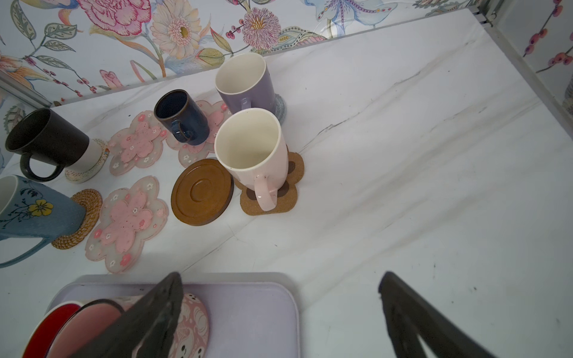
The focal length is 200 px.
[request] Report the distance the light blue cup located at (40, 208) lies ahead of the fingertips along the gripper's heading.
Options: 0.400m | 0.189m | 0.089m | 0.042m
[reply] 0.189m
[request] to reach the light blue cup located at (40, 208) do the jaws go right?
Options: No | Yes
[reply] No
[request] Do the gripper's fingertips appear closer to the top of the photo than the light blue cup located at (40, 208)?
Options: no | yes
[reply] no
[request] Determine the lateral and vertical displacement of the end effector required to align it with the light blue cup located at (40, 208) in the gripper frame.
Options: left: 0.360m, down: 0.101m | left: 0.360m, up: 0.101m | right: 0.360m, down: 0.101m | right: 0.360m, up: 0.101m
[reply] left: 0.360m, down: 0.101m
